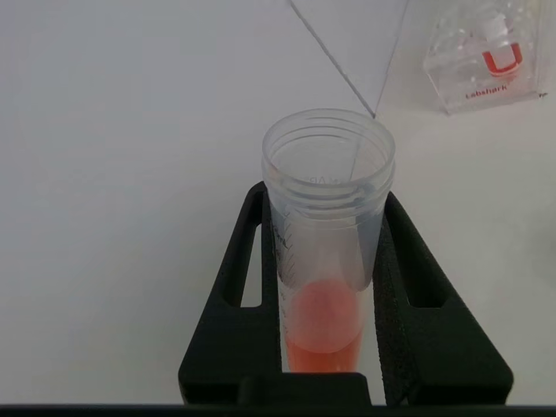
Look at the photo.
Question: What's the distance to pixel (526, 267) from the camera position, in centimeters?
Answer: 28.2 cm.

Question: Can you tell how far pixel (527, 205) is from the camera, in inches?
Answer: 11.9 in.

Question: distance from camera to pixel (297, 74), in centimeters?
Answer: 38.2 cm.

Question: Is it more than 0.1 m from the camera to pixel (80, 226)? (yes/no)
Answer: Yes.

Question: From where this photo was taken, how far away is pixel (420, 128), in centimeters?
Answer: 41.4 cm.

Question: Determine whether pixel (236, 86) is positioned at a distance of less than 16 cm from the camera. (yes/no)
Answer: No.

